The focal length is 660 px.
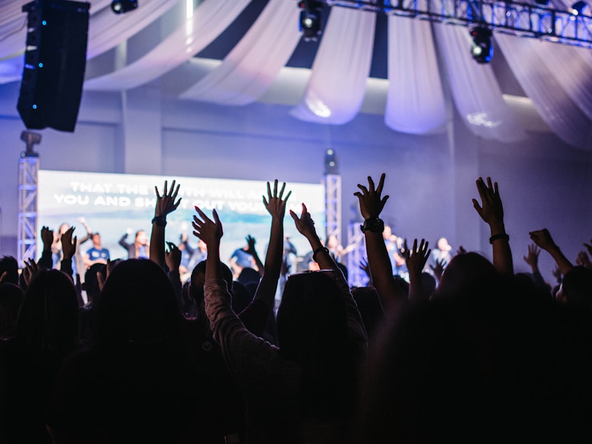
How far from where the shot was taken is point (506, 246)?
2266 mm

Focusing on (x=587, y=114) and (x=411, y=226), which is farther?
(x=411, y=226)

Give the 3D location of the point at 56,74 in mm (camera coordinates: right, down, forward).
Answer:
(-2249, -1385, 6162)

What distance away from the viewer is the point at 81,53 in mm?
6243

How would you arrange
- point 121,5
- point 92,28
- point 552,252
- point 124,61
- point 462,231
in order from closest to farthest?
point 552,252 < point 121,5 < point 92,28 < point 124,61 < point 462,231

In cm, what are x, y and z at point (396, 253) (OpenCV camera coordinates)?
(158, 49, 1050)

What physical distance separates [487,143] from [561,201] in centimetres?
249

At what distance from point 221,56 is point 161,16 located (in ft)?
4.79

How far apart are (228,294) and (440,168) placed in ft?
38.5

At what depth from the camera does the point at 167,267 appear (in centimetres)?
333

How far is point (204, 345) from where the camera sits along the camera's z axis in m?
2.24

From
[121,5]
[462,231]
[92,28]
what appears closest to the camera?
[121,5]

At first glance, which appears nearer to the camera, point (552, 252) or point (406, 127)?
point (552, 252)

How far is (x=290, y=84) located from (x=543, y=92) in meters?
4.35

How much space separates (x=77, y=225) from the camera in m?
9.36

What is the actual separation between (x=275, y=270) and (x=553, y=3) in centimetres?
874

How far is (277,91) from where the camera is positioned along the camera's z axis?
12097mm

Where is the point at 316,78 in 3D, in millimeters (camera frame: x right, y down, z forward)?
(318, -2203, 10209)

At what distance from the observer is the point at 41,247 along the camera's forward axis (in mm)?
8993

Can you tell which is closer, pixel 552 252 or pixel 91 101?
pixel 552 252

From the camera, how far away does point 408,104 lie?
10951 millimetres

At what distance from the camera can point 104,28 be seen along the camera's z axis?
8.45 meters

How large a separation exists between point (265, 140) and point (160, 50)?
3.47 meters
